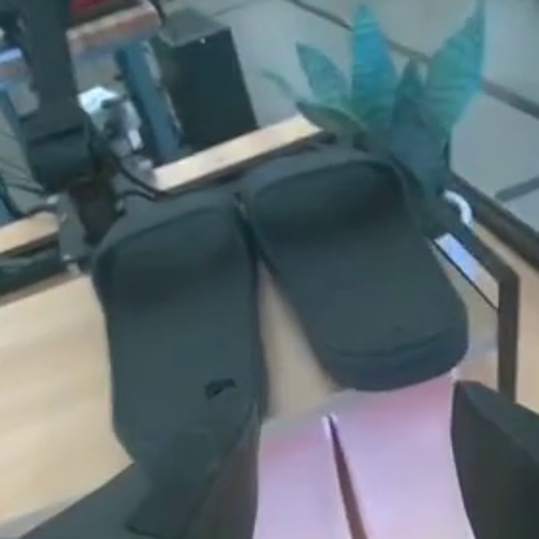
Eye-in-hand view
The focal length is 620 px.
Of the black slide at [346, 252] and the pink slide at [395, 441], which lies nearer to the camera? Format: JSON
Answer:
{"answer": "black slide"}
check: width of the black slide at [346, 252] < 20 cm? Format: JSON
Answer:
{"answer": true}
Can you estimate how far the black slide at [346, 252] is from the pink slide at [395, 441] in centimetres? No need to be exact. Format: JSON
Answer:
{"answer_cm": 15}
